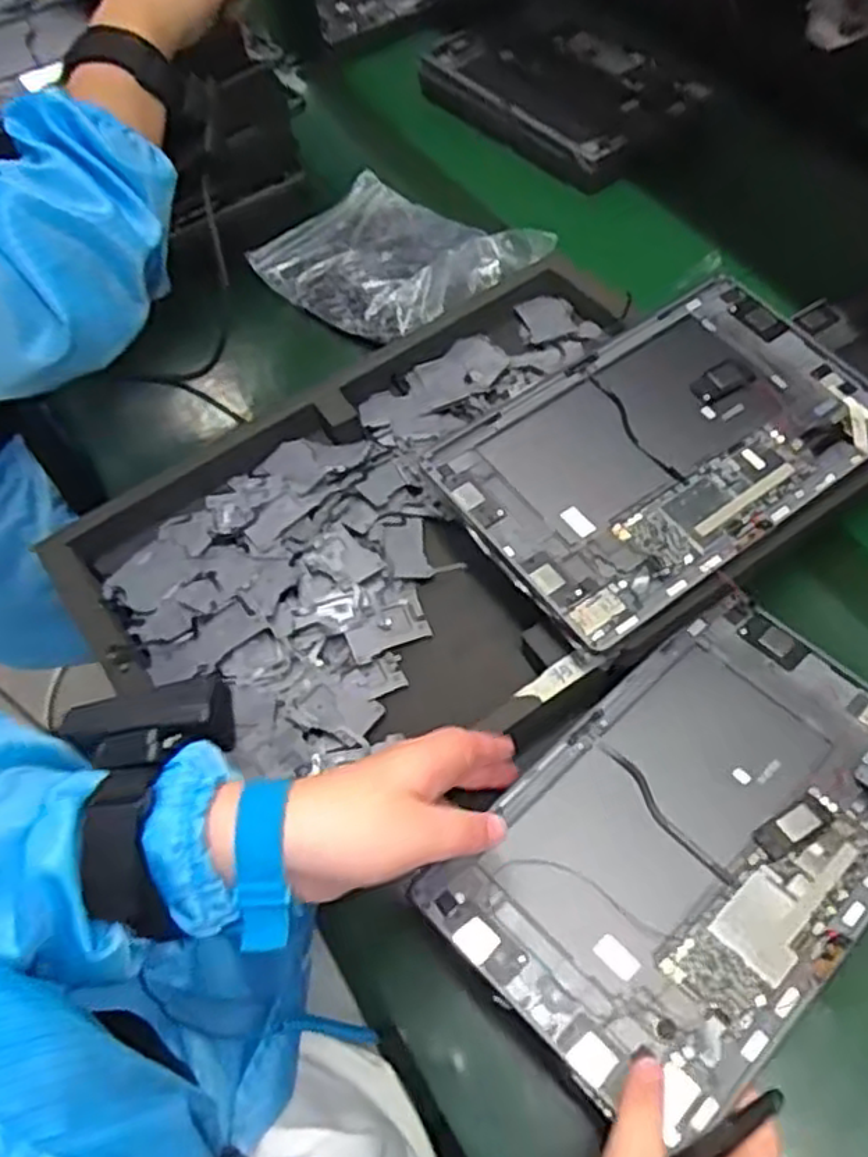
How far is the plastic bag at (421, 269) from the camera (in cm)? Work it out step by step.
Endpoints: (248, 261), (556, 238)
Physical size ≈ 24.9 cm
Size in pixels = √((556 - 248)² + (261 - 238)²) = 309 px
Focal length ≈ 850 px
Distance = focal length · physical size / size in pixels = 850 · 24.9 / 309 = 68.5 cm
